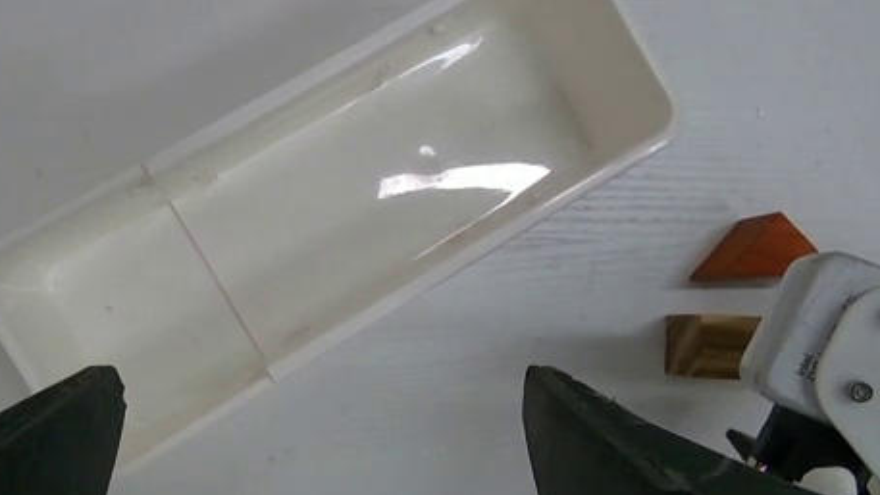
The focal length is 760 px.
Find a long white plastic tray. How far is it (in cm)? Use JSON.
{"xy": [16, 312], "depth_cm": 29.2}
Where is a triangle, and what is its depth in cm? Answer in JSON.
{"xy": [755, 245], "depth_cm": 34.5}
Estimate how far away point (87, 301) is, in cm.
33.5
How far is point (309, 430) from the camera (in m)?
0.347
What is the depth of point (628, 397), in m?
0.367
